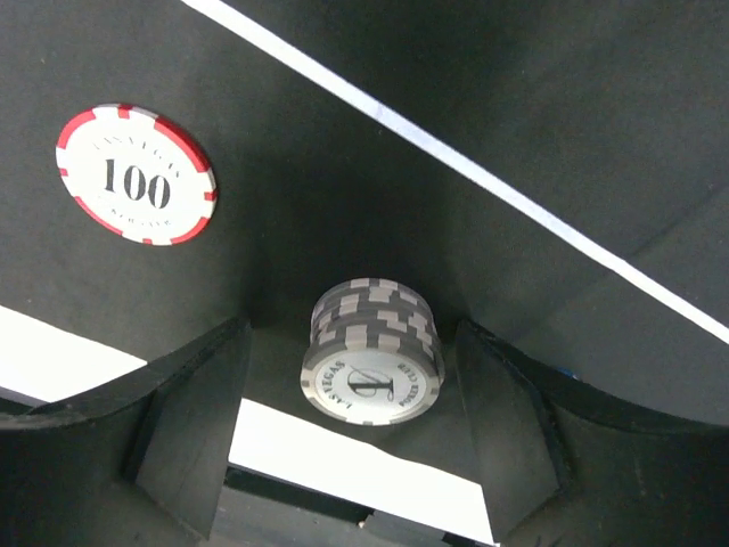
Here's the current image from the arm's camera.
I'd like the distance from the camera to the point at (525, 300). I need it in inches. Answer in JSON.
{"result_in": 5.4}

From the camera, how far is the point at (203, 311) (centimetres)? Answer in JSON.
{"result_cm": 15.2}

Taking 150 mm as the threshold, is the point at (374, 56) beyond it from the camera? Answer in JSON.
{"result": false}

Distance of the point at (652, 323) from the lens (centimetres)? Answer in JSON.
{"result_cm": 14.1}

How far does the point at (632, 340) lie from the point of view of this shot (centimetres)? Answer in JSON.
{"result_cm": 14.7}

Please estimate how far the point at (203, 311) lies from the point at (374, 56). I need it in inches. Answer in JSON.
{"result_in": 3.9}

